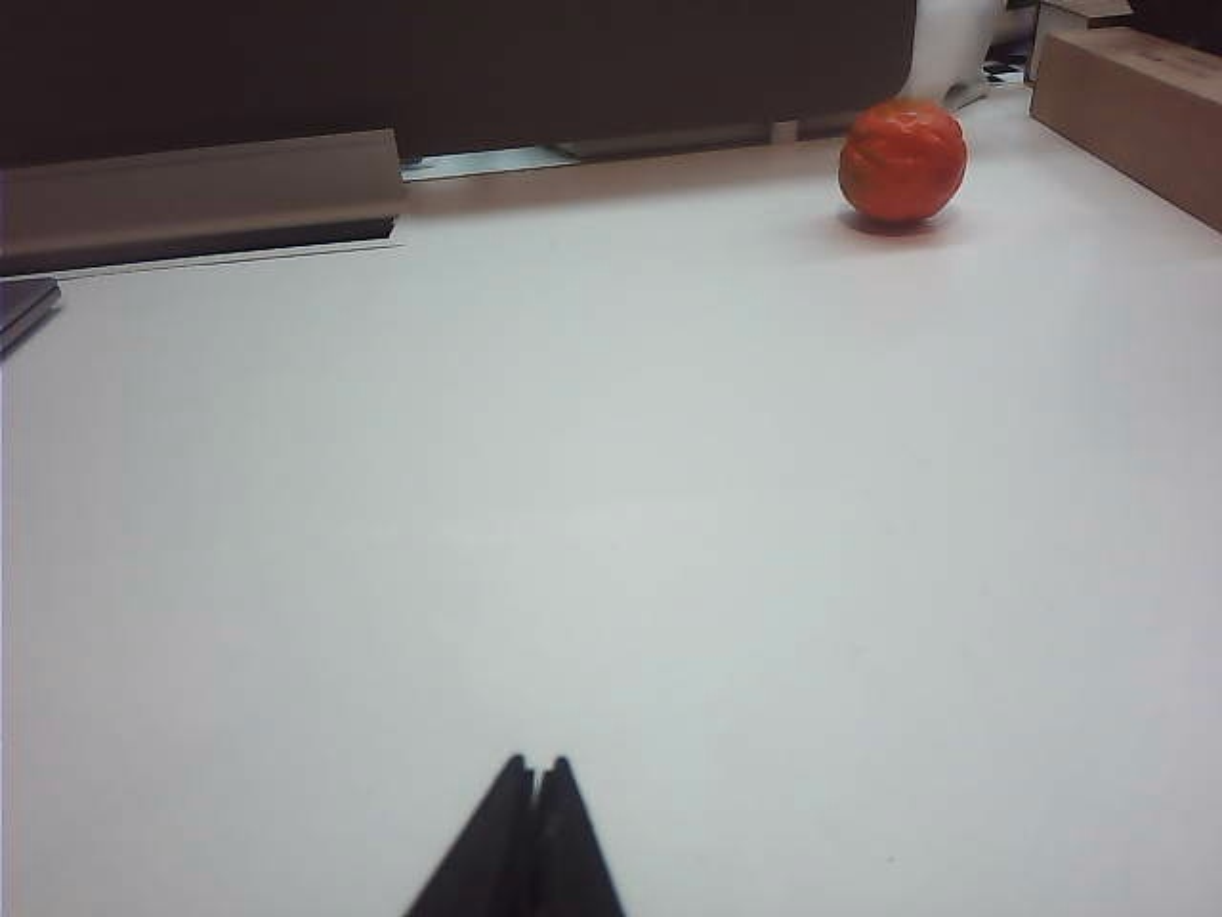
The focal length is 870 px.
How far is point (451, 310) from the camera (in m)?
0.525
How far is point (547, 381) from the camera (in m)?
0.443
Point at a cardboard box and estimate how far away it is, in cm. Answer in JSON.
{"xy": [1135, 98], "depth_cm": 60.1}
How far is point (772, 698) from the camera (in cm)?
26.7
